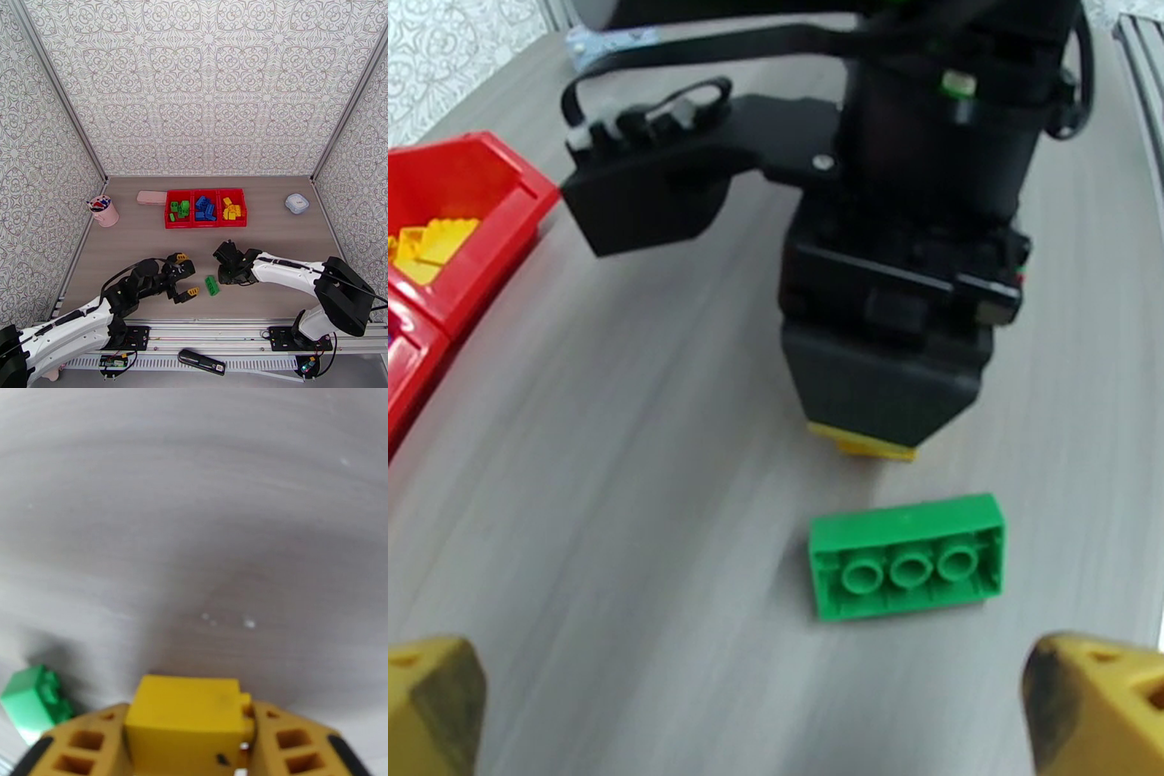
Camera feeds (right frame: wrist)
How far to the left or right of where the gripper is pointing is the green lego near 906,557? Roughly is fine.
0.05 metres to the right
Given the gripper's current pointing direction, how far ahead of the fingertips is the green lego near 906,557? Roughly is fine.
Roughly 0.08 metres
